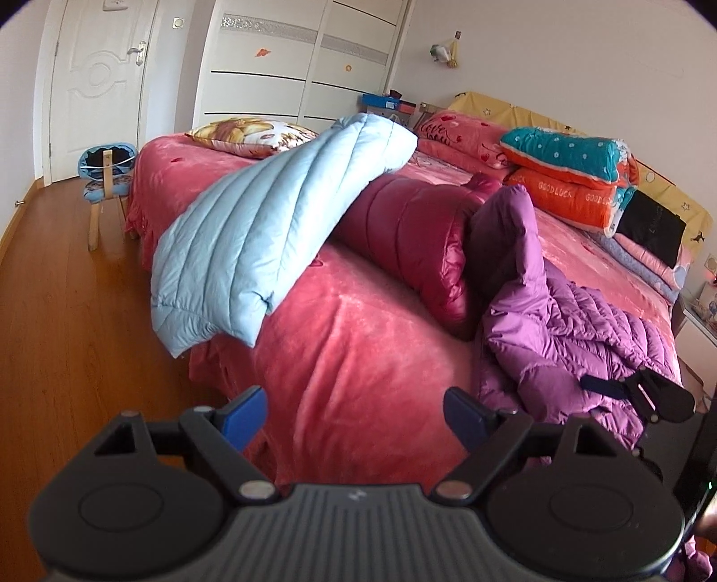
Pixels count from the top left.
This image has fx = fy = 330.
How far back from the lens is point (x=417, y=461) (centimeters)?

24.1

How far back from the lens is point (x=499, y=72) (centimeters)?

168.6

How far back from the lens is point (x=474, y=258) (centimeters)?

35.4

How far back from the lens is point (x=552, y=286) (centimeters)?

47.2

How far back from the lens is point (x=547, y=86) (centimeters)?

148.7

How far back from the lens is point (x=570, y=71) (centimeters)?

132.9

